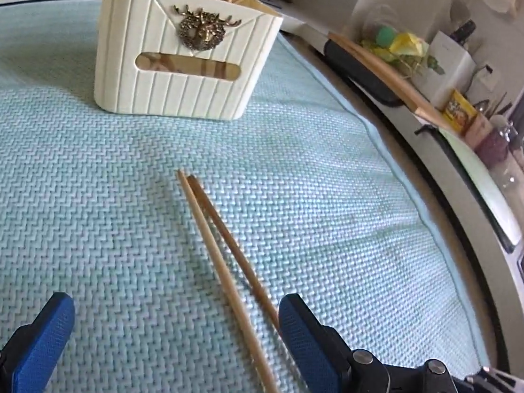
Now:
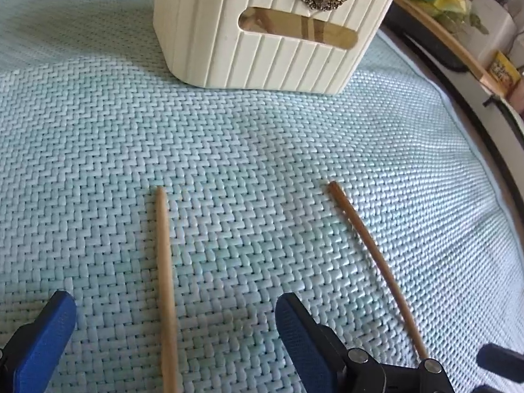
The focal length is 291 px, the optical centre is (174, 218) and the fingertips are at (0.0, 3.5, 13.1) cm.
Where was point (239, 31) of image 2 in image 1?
[136, 70]
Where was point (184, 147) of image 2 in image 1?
[93, 156]
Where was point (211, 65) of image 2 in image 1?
[118, 96]
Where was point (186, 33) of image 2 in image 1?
[102, 72]
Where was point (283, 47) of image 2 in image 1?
[173, 81]
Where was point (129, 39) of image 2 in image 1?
[76, 76]
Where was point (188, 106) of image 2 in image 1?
[100, 124]
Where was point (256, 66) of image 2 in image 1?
[153, 96]
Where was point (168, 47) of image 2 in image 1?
[95, 82]
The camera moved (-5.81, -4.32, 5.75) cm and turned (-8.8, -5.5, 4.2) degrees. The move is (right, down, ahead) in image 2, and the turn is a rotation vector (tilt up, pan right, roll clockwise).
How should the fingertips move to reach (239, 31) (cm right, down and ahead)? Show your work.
In image 1: (136, 70)
Lens distortion: too large to triangulate
Estimated depth ≈ 13.9 cm
Right of the camera ≈ 3.7 cm
Down from the camera ≈ -10.7 cm
Offset = (right, down, depth) - fingertips = (3.7, -10.7, 13.9) - (0.0, 3.5, 13.1) = (3.7, -14.2, 0.8) cm
Between the fingers? no
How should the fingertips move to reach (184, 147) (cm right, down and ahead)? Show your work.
In image 1: (93, 156)
Lens distortion: too large to triangulate
Estimated depth ≈ 15.4 cm
Right of the camera = (x - centre x) · depth / focal length = (184 - 174) · 15.4 / 291 = 0.5 cm
Down from the camera = (y - centre y) · depth / focal length = (147 - 218) · 15.4 / 291 = -3.8 cm
Offset = (right, down, depth) - fingertips = (0.5, -3.8, 15.4) - (0.0, 3.5, 13.1) = (0.5, -7.3, 2.3) cm
Between the fingers? no
